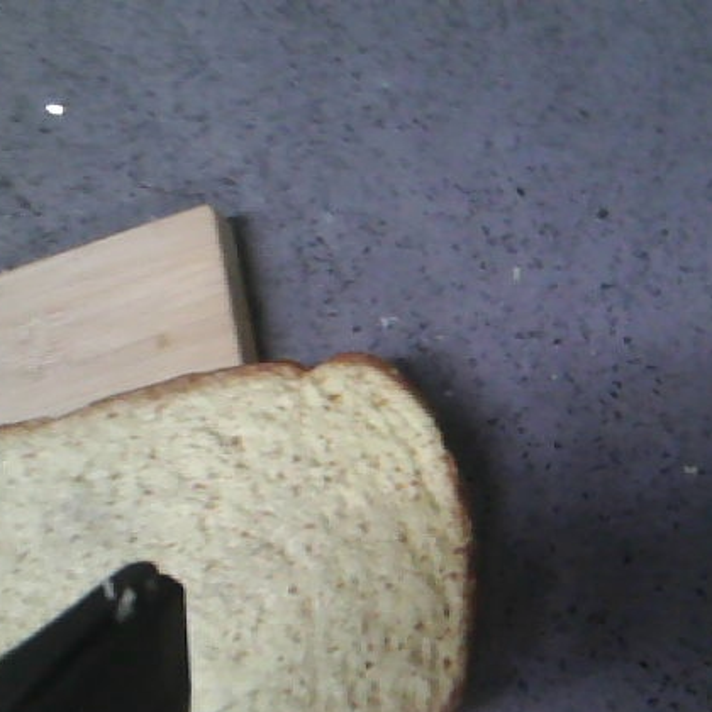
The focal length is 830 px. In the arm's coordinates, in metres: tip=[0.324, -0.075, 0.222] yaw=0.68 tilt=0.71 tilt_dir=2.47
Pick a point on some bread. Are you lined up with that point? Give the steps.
Bread: at (216, 541)
Going straight down, the gripper lands at: (534, 645)
Error right in the picture ≈ -0.077 m
Error up in the picture ≈ 0.027 m
Picture right, in the arm's axes = (cos(yaw), sin(yaw)) = (cos(0.68), sin(0.68)) = (0.778, 0.629)
Picture up, in the arm's axes = (-sin(yaw), cos(yaw)) = (-0.629, 0.778)
Move = error right × picture right + error up × picture up = -0.077 × (0.778, 0.629) + 0.027 × (-0.629, 0.778) = (-0.077, -0.027) m
New position = tip + move = (0.324, -0.075) + (-0.077, -0.027) = (0.247, -0.102) m
Length of the move = √((-0.077)² + (-0.027)²) = 0.082 m
Lined up (within 0.02 m)? 0.082 ≥ 0.02, so no
